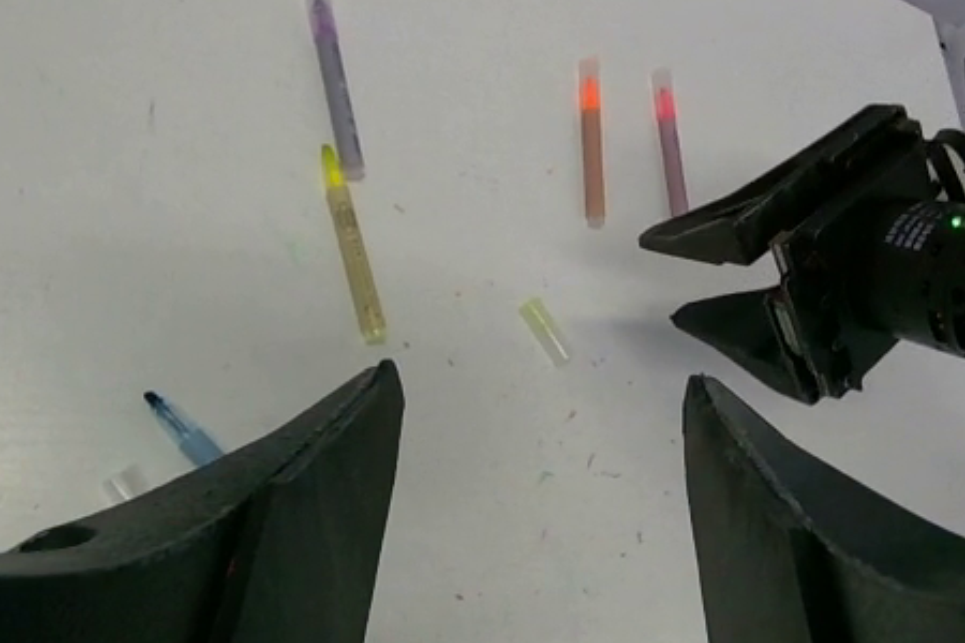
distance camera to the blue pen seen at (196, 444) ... 36 centimetres
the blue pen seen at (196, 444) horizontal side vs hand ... Left
